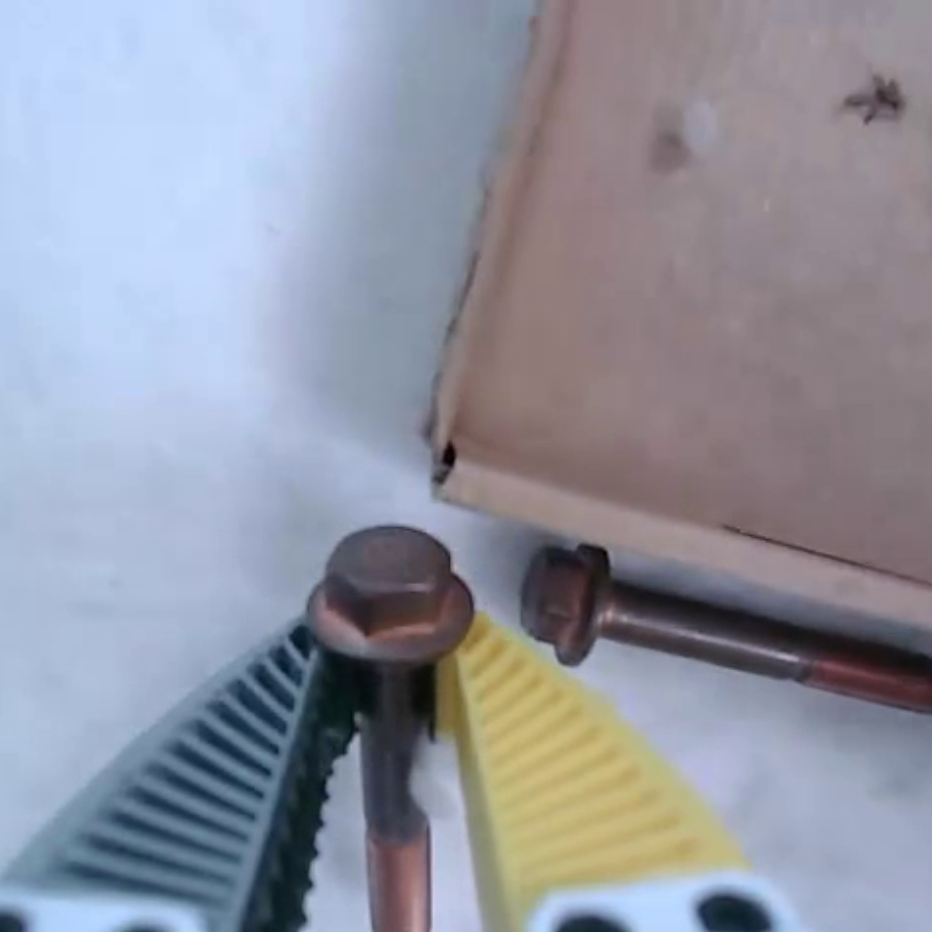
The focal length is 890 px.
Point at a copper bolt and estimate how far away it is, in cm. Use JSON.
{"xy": [576, 605], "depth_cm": 14.2}
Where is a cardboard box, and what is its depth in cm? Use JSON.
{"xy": [737, 361], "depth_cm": 15.0}
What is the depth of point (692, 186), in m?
0.147
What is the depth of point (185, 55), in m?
0.141
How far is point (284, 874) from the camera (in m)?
0.085
